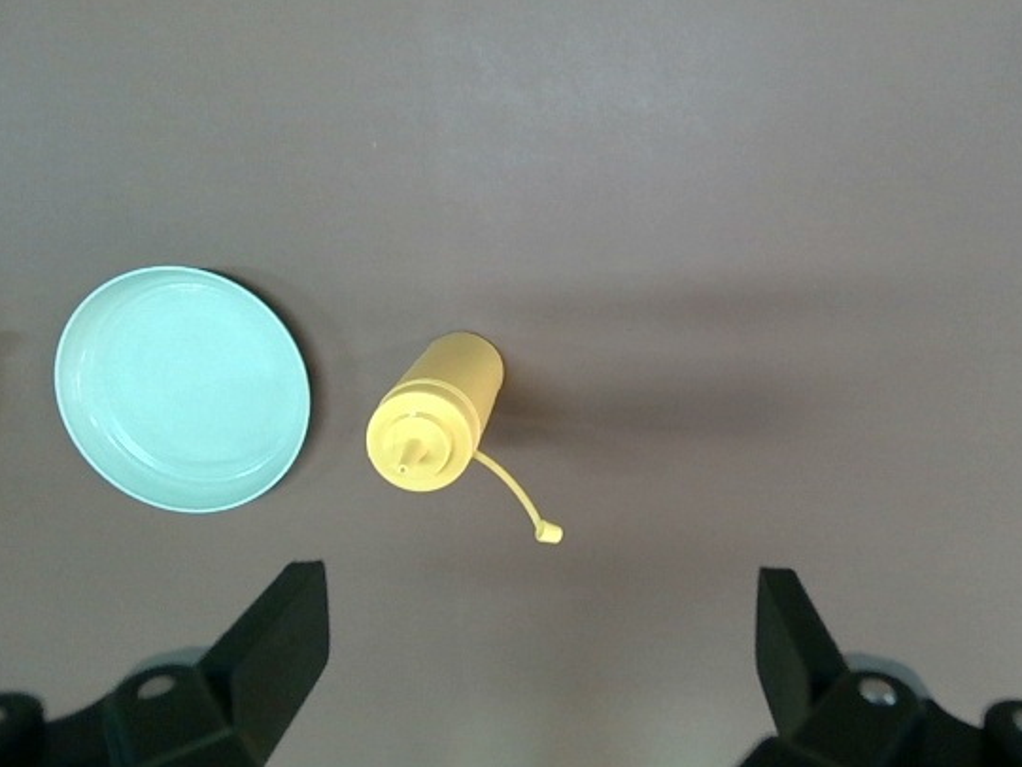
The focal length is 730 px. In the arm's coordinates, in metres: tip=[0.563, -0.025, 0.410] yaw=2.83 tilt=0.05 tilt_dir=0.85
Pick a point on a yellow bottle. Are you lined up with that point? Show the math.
Yellow bottle: at (427, 426)
Going straight down, the gripper lands at: (589, 307)
Error right in the picture ≈ -0.089 m
Error up in the picture ≈ -0.041 m
Picture right, in the arm's axes = (cos(yaw), sin(yaw)) = (cos(2.83), sin(2.83)) = (-0.952, 0.307)
Picture up, in the arm's axes = (-sin(yaw), cos(yaw)) = (-0.307, -0.952)
Move = error right × picture right + error up × picture up = -0.089 × (-0.952, 0.307) + (-0.041) × (-0.307, -0.952) = (0.097, 0.012) m
Goal = tip + move = (0.563, -0.025) + (0.097, 0.012) = (0.660, -0.013) m
Distance to move = √(0.097² + 0.012²) = 0.098 m
Lined up (within 0.02 m)? 0.098 ≥ 0.02, so no
